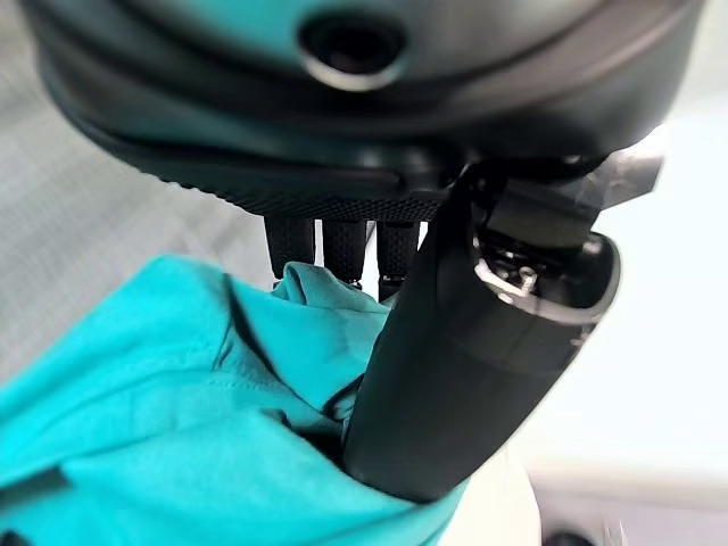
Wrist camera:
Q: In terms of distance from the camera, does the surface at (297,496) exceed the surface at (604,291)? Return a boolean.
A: true
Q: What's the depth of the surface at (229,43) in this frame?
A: about 4.9 centimetres
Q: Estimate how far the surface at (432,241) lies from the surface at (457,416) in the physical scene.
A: about 4.3 centimetres
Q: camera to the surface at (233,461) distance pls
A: about 10.6 centimetres
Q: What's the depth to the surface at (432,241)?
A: about 7.8 centimetres
